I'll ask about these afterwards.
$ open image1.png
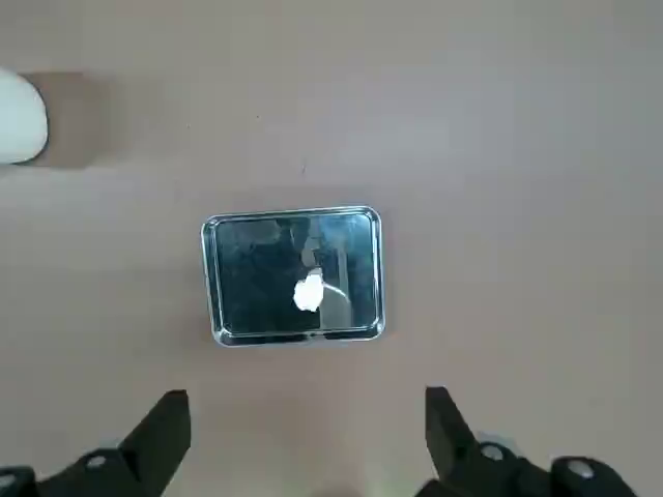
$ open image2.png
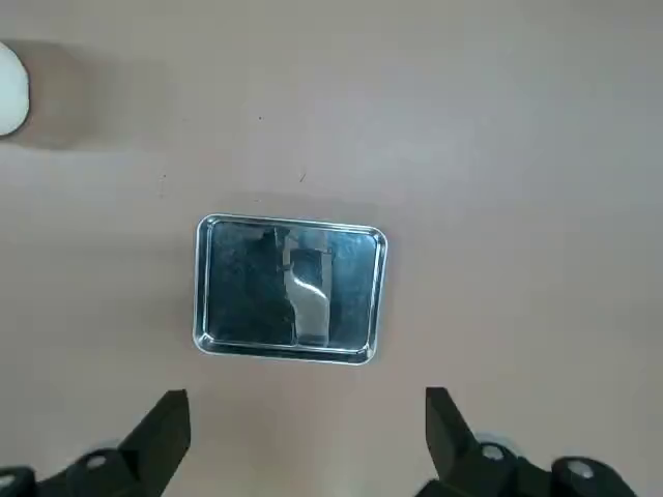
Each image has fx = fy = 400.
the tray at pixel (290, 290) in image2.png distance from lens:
579 mm.
